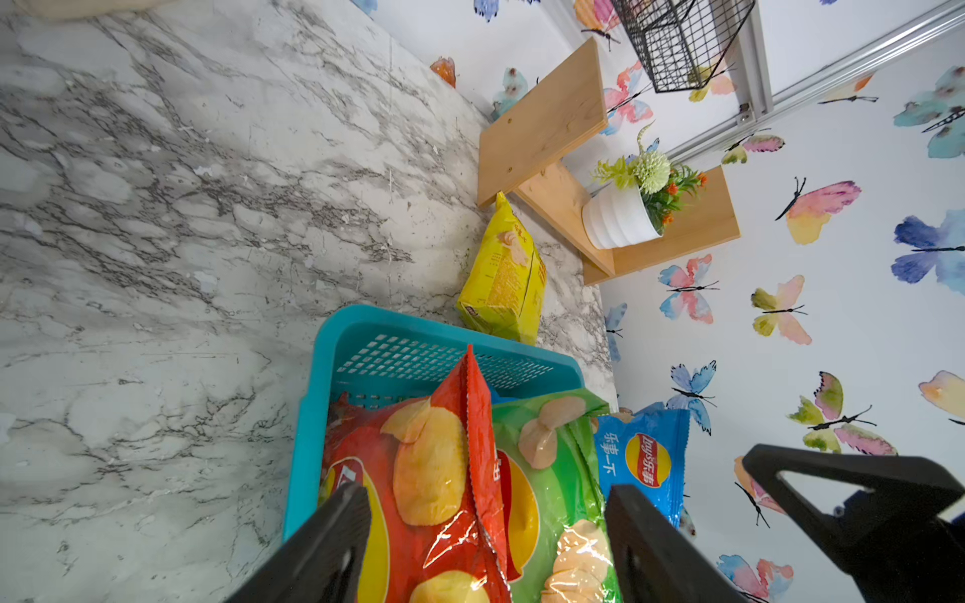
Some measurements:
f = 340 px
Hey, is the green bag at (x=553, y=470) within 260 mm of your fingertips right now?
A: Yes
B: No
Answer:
A
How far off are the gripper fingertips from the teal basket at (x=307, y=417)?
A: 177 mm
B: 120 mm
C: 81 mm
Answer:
B
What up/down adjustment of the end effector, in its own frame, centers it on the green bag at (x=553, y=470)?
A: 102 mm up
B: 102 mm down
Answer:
B
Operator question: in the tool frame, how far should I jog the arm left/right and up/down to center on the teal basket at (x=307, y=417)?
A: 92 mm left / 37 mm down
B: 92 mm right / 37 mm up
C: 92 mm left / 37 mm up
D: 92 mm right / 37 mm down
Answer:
A
